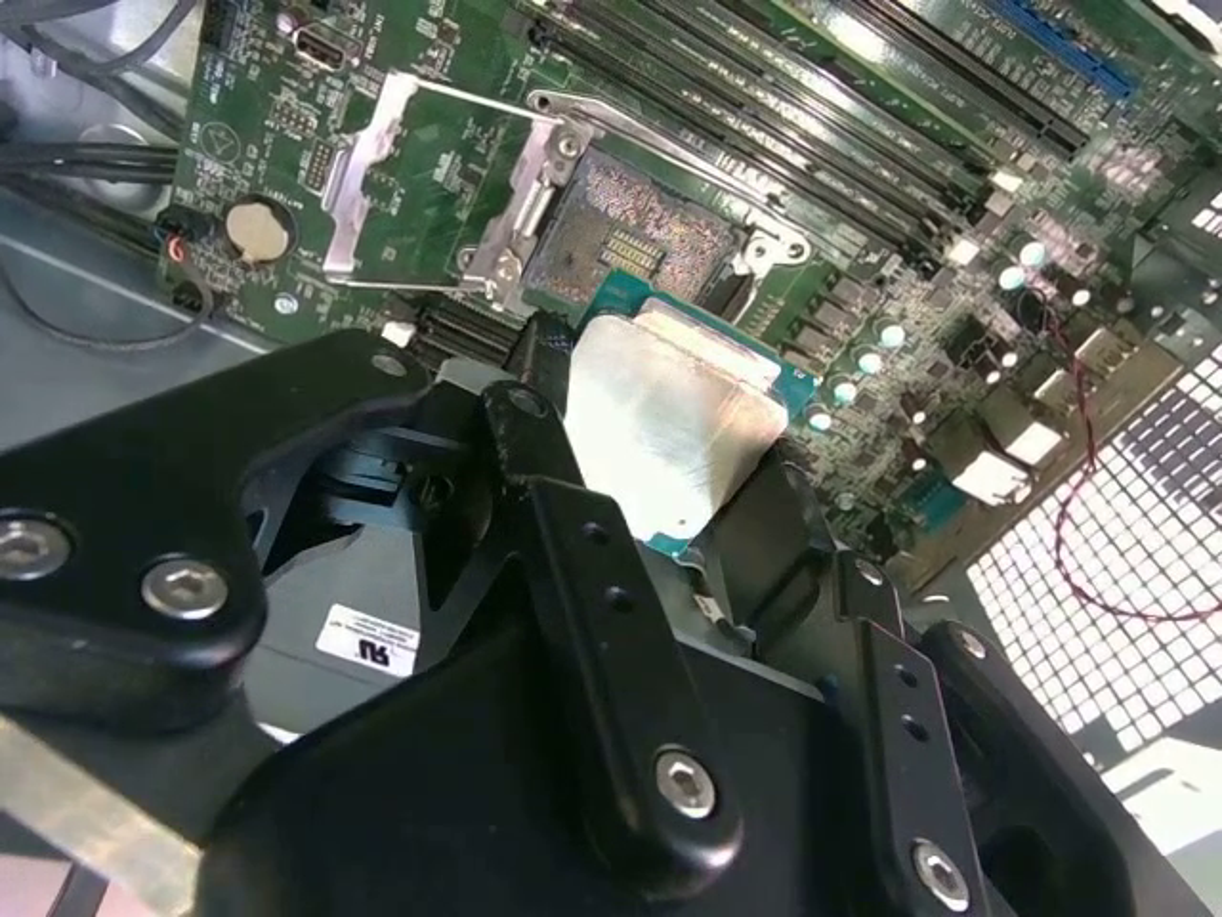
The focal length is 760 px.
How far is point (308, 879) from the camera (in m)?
0.050
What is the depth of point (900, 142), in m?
0.229
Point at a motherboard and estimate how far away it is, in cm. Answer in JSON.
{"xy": [913, 191], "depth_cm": 23.8}
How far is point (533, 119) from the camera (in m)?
0.229
